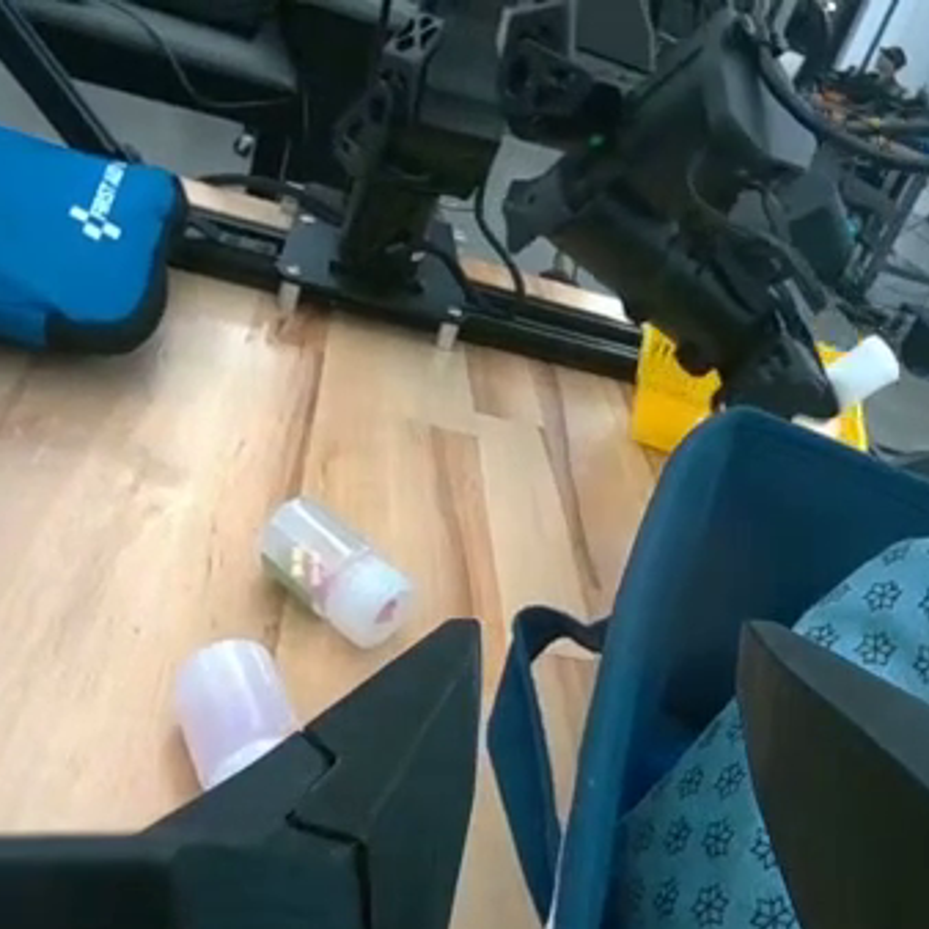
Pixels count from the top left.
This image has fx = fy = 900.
Rotating the image by a half turn, which half holds the teal patterned cloth at 908,619, left or right?
Options: left | right
left
Turning the image 90 degrees counterclockwise, in which half would the teal patterned cloth at 908,619 land, top or bottom?
Options: top | bottom
top
Is 'go left' good advice for getting the gripper to the white vial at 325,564, judging by the camera view?
Options: yes | no
yes
Does dragging the white vial rightward take it away from the middle of the image?
Options: yes | no
no
